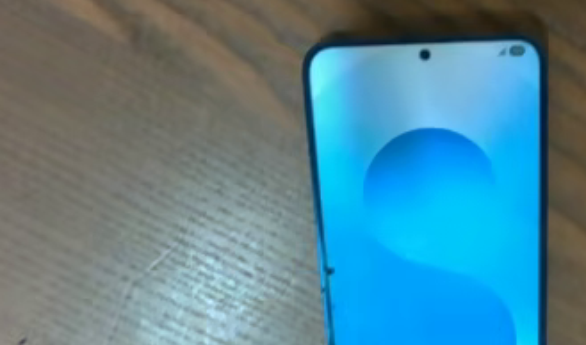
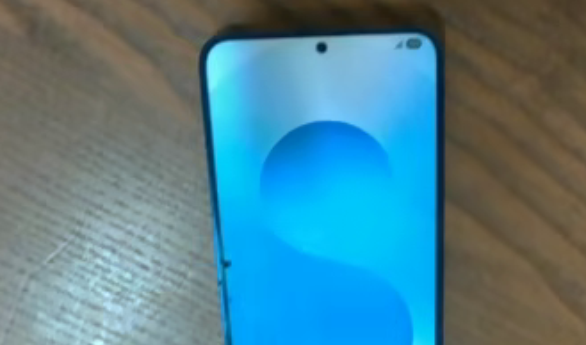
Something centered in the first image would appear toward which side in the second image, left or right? left
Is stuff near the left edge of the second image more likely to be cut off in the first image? no
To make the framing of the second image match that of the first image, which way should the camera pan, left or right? left
